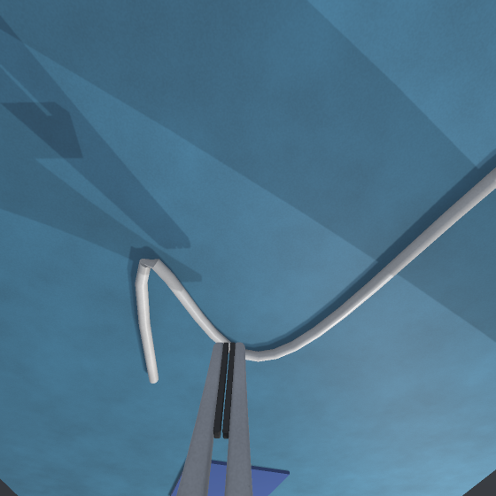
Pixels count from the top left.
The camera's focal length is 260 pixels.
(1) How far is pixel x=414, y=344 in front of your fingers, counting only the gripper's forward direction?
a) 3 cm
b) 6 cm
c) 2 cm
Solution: a) 3 cm
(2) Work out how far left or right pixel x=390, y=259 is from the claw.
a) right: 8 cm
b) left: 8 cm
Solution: a) right: 8 cm
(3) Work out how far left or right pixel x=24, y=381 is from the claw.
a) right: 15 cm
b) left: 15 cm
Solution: b) left: 15 cm
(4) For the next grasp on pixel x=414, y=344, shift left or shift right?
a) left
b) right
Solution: b) right
